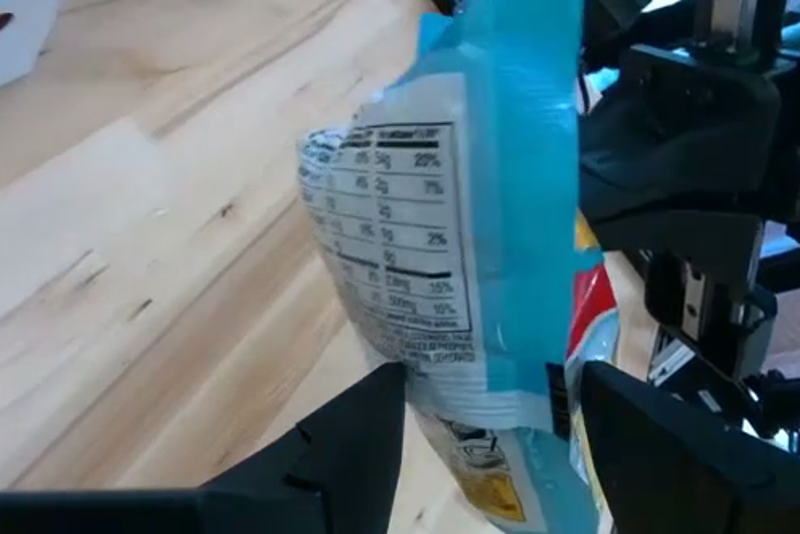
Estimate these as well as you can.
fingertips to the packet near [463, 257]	0.03 metres
